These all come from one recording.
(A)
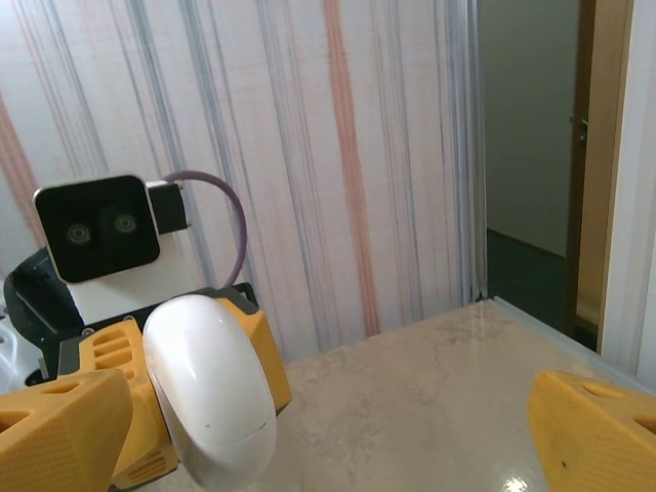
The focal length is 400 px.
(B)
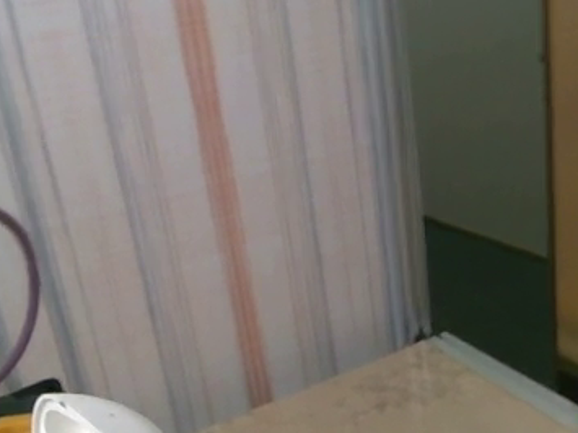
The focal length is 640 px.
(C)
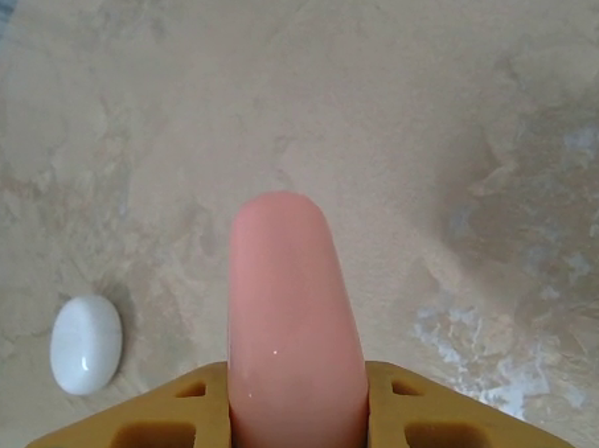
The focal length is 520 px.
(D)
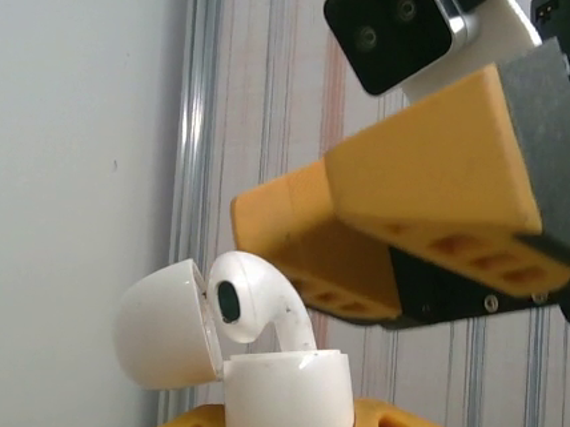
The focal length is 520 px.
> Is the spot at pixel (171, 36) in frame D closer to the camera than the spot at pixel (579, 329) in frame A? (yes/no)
No
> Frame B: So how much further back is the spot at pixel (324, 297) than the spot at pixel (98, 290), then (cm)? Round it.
15
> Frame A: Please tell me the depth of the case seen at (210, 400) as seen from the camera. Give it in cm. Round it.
9
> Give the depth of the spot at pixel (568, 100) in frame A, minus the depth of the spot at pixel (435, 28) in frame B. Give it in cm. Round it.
-36
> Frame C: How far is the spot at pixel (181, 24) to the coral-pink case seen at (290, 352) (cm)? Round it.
25
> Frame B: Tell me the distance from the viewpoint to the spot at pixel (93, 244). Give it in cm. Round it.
74
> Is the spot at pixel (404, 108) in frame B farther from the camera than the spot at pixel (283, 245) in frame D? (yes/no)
Yes
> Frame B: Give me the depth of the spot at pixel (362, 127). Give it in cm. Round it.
86
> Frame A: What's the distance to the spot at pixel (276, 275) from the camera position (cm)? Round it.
77
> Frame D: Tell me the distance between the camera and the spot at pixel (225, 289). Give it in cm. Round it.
9
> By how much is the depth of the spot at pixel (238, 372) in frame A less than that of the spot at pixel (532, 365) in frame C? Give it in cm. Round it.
4
